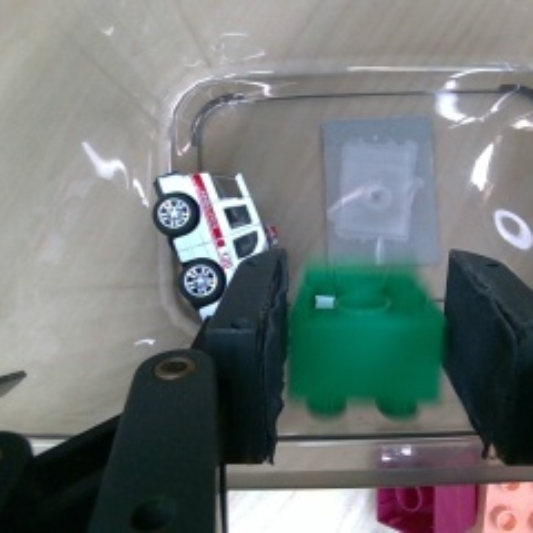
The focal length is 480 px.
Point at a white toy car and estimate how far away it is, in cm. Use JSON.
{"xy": [207, 216], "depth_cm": 18.5}
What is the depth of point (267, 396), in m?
0.08
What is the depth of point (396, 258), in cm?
22.4
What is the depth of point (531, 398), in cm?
7.6
